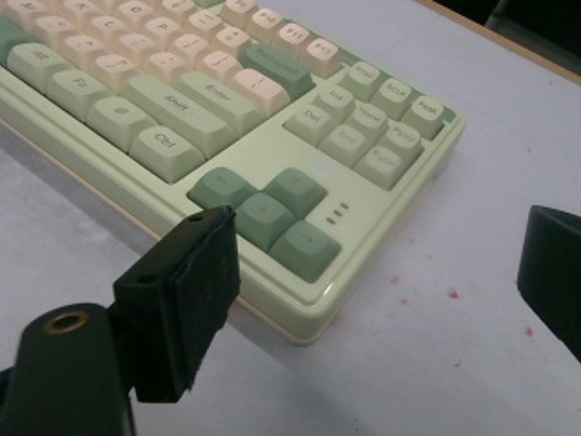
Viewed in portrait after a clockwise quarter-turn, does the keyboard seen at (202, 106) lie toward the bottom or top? Top
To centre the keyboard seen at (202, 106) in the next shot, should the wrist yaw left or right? Left
